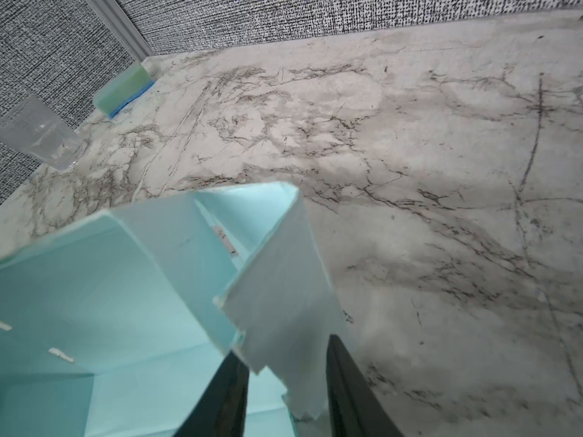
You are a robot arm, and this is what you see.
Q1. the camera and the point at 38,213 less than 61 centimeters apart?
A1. Yes

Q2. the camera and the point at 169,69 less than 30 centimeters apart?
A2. No

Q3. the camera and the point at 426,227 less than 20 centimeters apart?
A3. Yes

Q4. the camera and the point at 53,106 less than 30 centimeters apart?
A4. No

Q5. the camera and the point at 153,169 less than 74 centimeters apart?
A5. Yes

